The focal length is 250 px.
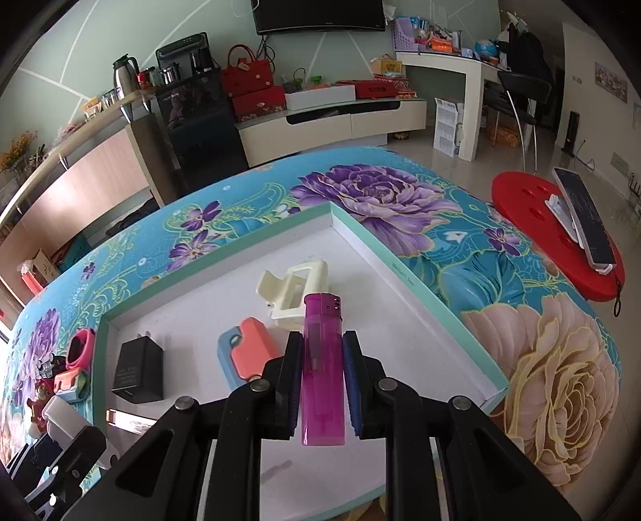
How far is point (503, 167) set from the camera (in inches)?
50.25

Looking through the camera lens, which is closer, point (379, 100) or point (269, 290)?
point (269, 290)

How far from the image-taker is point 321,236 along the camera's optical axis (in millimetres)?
256

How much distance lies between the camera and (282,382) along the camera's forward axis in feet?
0.270

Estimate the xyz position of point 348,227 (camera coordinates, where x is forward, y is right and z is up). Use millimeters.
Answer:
(234, 28, 47)

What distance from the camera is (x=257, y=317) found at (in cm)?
19.9

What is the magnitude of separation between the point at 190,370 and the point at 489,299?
255 millimetres

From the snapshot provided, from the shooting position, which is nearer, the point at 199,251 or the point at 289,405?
the point at 289,405

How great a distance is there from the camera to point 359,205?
0.928 feet

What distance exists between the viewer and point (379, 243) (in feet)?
0.641

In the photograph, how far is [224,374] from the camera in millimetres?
152

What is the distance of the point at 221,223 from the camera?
303 millimetres

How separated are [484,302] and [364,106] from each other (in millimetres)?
1496

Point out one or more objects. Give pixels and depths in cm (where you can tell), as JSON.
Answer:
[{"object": "propped phone", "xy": [583, 221]}, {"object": "red stool", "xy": [557, 237]}, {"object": "purple lighter", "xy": [322, 372], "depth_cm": 11.2}]

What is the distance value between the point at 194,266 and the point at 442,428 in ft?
0.771

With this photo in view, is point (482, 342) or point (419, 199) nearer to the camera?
point (482, 342)

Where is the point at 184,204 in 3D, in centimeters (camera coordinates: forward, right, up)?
(35.2, -22.4, 11.7)

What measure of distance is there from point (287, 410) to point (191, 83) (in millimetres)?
1251
